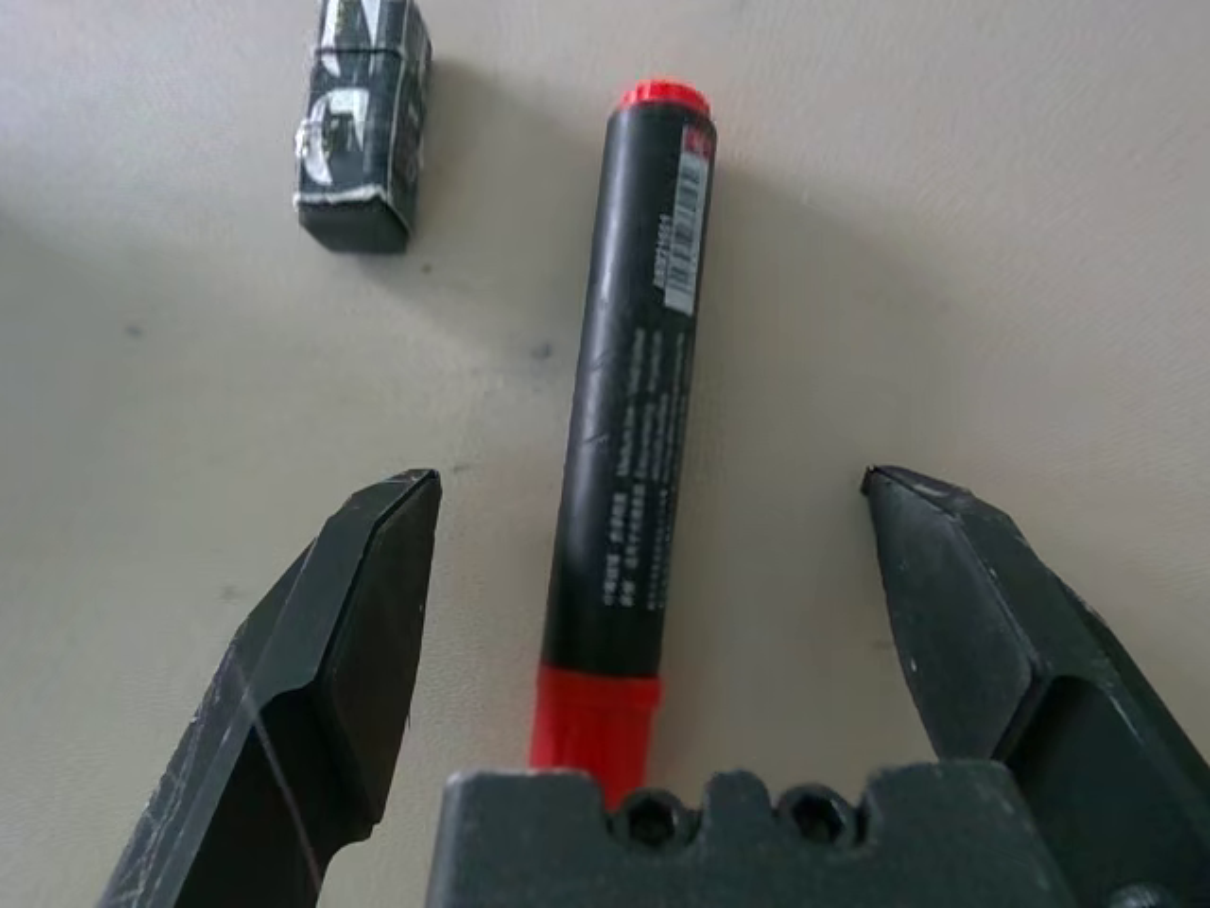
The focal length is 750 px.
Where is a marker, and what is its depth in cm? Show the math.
Location: (636, 381)
Edges: (567, 434), (683, 449)
Apparent size = √((683 - 567)² + (449 - 434)²) = 117 px
Actual size ≈ 1.7 cm
Depth = focal length · actual size / apparent size = 750 · 1.7 / 117 = 10.9 cm
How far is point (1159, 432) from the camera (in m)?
0.110
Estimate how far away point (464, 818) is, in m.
0.060
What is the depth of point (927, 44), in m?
0.120
